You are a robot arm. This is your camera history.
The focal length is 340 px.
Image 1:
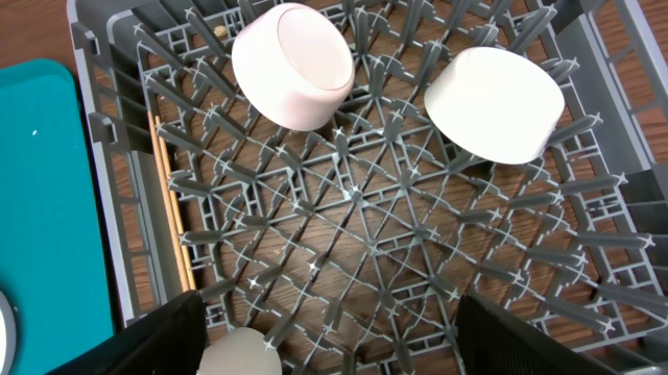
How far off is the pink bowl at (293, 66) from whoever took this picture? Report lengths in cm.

27.9

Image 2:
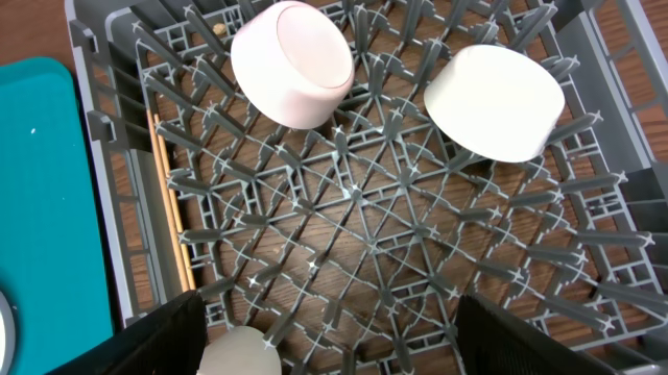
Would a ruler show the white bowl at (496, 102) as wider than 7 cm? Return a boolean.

True

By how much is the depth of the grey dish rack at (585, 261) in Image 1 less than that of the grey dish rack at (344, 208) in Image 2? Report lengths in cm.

10.8

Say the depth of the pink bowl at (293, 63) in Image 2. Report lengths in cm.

27.7

